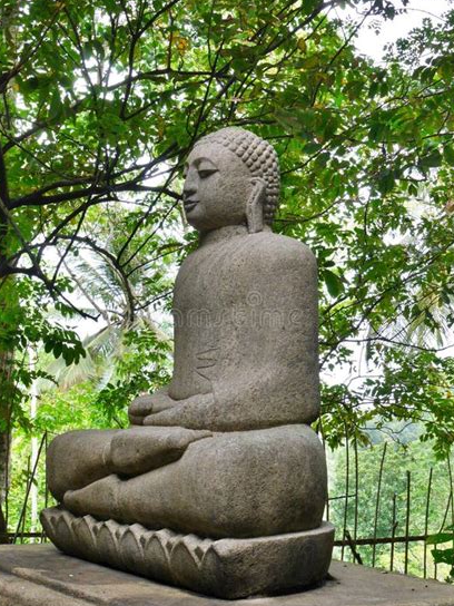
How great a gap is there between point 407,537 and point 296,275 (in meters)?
2.29

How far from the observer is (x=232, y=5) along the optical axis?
6.40 meters

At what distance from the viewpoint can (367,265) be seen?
6.90 metres

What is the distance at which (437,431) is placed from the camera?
22.4ft

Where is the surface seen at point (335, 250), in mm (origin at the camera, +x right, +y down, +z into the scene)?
(800, -390, 6867)

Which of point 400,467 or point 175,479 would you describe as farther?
point 400,467

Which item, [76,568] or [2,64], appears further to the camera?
[2,64]

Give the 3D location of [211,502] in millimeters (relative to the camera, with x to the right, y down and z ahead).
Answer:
(-54, 715, 3322)

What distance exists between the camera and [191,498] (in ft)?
11.2

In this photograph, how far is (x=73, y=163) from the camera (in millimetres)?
6802

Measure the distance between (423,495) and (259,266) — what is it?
520 inches

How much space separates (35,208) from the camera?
7.30 metres

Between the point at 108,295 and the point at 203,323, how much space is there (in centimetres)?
1060

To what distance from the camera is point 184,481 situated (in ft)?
11.4

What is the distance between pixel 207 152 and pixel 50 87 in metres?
1.64

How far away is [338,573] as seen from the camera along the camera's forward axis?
401cm

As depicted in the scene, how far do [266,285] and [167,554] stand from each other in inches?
46.0

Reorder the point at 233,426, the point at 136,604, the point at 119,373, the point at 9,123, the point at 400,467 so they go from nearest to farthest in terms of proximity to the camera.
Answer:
the point at 136,604 → the point at 233,426 → the point at 9,123 → the point at 119,373 → the point at 400,467

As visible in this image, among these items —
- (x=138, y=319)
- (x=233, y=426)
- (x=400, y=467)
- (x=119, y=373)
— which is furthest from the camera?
(x=400, y=467)

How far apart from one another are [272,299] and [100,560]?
137cm

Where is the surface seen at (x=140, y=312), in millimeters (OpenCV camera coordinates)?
(-1128, 124, 12140)

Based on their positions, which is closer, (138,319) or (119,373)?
(119,373)

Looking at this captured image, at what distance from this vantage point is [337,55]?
230 inches
